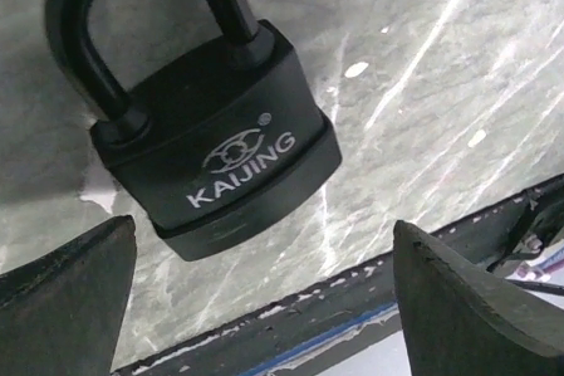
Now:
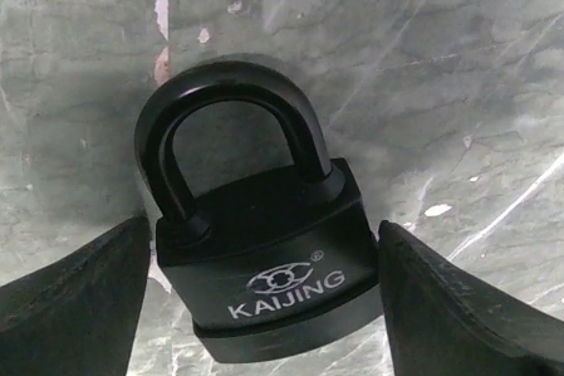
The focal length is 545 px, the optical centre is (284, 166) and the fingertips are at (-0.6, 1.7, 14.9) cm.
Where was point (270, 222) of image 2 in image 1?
[211, 95]
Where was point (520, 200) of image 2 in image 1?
[426, 47]
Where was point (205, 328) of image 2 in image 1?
[168, 228]
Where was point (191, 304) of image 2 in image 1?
[149, 205]
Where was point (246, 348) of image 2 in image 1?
[208, 240]
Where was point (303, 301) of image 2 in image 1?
[260, 172]
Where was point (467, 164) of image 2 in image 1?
[377, 14]
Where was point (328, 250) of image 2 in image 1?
[274, 111]
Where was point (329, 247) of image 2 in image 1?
[275, 107]
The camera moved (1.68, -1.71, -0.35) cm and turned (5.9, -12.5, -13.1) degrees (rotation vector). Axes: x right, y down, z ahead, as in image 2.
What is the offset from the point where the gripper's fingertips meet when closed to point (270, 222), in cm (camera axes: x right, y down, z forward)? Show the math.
Match in image 1: (211, 95)
Lens distortion: small
Corrected for the turn = (211, 95) rotated by (-5.9, 12.5, 13.1) degrees = (341, 150)
Disparity in y = 150 - 222 = -72 px
Pixels from centre = 150 - 166 = -16 px
Depth = (focal length × move down - pixels from centre × move ahead) / disparity = (545 × (-1.71) - (-16) × (-0.35)) / (-72) = (-931.95 - 5.6) / (-72) = -937.55 / (-72) = 13.0 cm
Right of the camera = (x - centre x) × depth / focal length = (270 - 284) × 13.0 / 545 = -0.3 cm
Down from the camera = (y - centre y) × depth / focal length = (222 - 166) × 13.0 / 545 = 1.3 cm
Offset = (right, down, depth) - fingertips = (-0.3, 1.3, 13.0) - (-0.6, 1.7, 14.9) = (0.3, -0.4, -1.9) cm
If I closed now, would that point be between the fingertips? maybe
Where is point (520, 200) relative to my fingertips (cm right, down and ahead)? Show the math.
Match in image 1: (426, 47)
Lens distortion: small
Corrected for the turn = (426, 47) rotated by (-5.9, 12.5, 13.1) degrees = (578, 148)
Disparity in x = 578 - 520 = 58 px
Pixels from centre = 578 - 284 = 294 px
Depth = (focal length × move right - pixels from centre × move ahead) / disparity = (545 × 1.68 - 294 × (-0.35)) / 58 = (915.6 - (-102.9)) / 58 = 1018.5 / 58 = 17.6 cm
Right of the camera = (x - centre x) × depth / focal length = (520 - 284) × 17.6 / 545 = 7.6 cm
Down from the camera = (y - centre y) × depth / focal length = (200 - 166) × 17.6 / 545 = 1.1 cm
Offset = (right, down, depth) - fingertips = (7.6, 1.1, 17.6) - (-0.6, 1.7, 14.9) = (8.2, -0.6, 2.7) cm
If I closed now, would that point be between the fingertips? no
